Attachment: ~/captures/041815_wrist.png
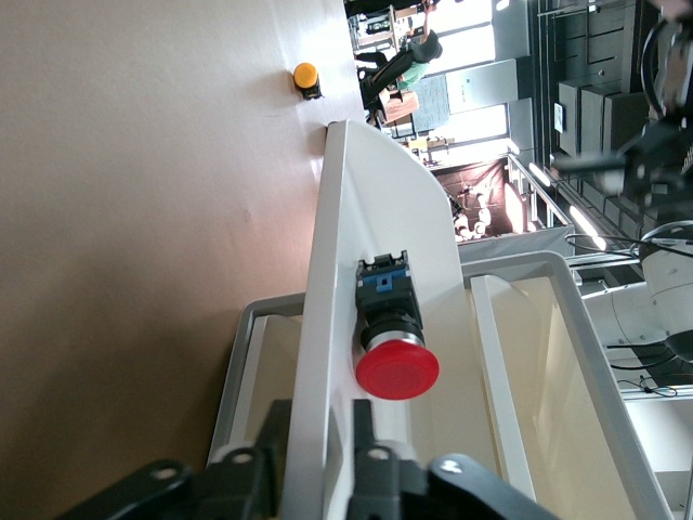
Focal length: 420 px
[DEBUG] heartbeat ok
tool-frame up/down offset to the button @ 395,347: Up 2 centimeters
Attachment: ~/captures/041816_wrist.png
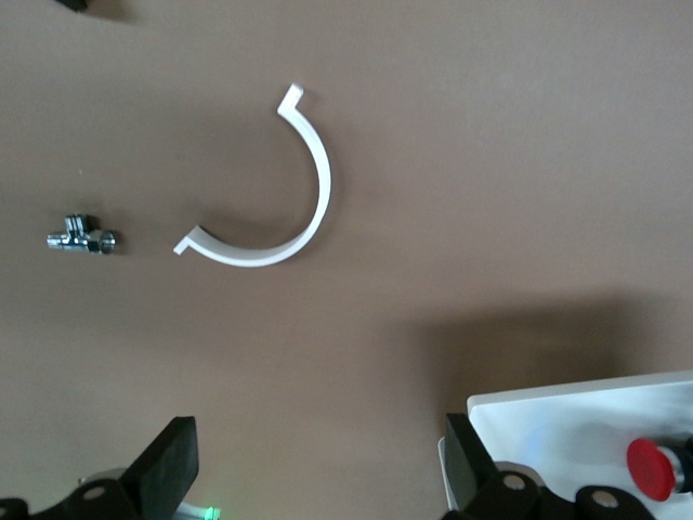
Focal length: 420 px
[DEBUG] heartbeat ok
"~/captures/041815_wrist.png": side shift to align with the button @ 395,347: Right 3 centimeters
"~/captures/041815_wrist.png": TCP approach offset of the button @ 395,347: 3 centimeters
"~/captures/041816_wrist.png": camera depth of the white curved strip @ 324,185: 37 centimeters
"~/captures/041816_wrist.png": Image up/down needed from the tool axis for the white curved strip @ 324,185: Up
